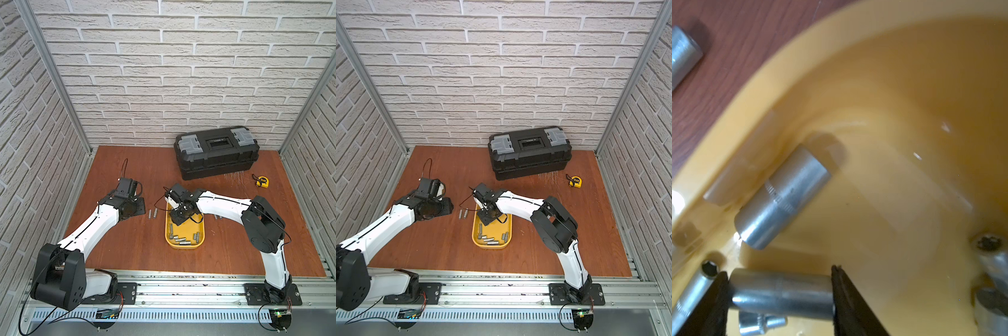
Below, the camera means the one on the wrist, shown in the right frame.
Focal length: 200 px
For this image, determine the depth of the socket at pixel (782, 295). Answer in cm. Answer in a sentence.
From where the picture was taken, the socket at pixel (782, 295) is about 8.2 cm away.
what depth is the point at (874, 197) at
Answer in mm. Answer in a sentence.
Seen from the camera, the point at (874, 197) lies at a depth of 105 mm.
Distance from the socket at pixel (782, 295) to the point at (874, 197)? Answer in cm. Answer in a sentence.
The vector from the point at (874, 197) to the socket at pixel (782, 295) has a length of 5.9 cm.
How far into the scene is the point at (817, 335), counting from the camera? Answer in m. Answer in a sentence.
The distance between the lens and the point at (817, 335) is 0.110 m.
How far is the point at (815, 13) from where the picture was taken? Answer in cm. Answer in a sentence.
From where the picture was taken, the point at (815, 13) is about 8.9 cm away.
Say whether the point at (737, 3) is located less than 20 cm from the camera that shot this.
Yes
